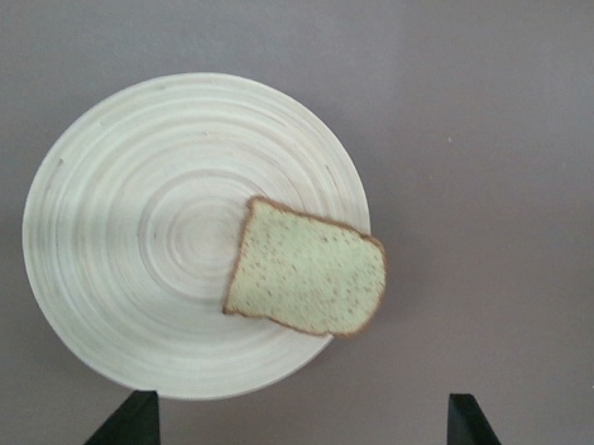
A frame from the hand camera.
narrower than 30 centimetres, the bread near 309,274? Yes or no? yes
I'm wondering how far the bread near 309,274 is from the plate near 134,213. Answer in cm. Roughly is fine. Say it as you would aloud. seventeen centimetres
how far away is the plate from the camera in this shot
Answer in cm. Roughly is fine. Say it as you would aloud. forty-four centimetres
